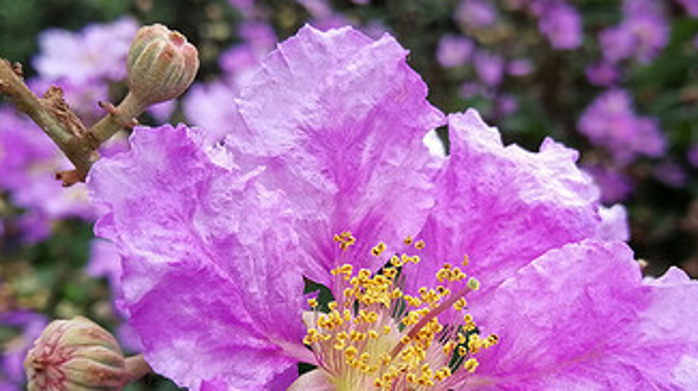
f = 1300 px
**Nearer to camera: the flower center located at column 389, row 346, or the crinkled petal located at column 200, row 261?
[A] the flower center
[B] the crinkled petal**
[B]

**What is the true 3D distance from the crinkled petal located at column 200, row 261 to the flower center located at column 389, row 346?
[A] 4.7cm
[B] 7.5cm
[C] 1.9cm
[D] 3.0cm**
[D]

